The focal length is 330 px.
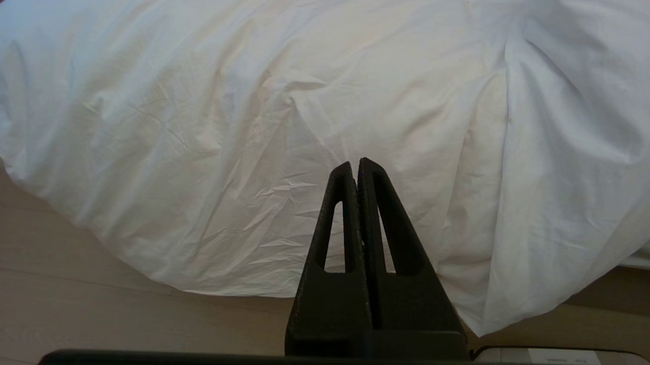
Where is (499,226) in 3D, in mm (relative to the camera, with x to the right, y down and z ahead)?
(215, 54, 407)

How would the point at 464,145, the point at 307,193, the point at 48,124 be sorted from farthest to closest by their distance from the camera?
the point at 48,124
the point at 307,193
the point at 464,145

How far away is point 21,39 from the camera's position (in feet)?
1.698

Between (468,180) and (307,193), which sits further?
(307,193)

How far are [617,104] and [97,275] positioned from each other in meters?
1.146

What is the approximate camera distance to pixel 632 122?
1.067 ft

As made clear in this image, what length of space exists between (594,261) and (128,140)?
0.631m

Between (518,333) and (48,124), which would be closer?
(48,124)

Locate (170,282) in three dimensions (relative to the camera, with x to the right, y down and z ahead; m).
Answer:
(-0.268, 0.174, 0.576)

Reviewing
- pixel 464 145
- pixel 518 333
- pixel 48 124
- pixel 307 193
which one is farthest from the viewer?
pixel 518 333

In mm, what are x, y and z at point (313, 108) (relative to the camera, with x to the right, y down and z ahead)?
(-14, -96, 433)

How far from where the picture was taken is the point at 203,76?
1.551 ft

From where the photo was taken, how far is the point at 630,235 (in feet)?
1.157

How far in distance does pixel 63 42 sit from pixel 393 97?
0.505m

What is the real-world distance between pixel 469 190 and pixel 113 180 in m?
0.533

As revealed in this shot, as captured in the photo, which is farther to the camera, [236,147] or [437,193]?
[236,147]

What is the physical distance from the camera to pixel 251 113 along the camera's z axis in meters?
0.458

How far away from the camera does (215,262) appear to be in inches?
21.04

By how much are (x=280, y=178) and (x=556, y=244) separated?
352mm

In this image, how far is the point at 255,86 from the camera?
44.9 cm

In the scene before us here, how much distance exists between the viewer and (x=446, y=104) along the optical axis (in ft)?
1.333

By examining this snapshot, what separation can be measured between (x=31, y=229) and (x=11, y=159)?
650mm

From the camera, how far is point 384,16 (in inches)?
19.75
